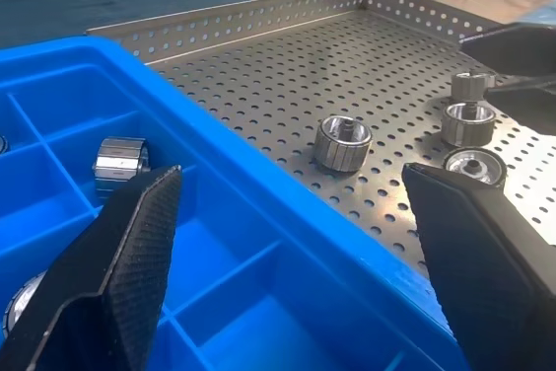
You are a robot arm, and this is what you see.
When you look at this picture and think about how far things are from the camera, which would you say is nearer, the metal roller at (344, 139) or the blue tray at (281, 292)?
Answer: the blue tray
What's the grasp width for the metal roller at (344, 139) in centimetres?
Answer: 3.5 cm
